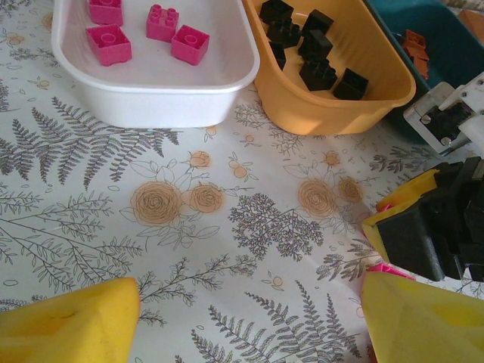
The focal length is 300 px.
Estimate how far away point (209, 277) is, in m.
0.223
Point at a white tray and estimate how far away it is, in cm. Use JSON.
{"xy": [151, 103], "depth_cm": 23.3}
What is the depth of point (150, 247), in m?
0.223
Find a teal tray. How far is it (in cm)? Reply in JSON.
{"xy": [454, 53], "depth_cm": 41.8}
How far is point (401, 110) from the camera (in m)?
0.335
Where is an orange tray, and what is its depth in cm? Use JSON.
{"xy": [325, 113], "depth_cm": 27.2}
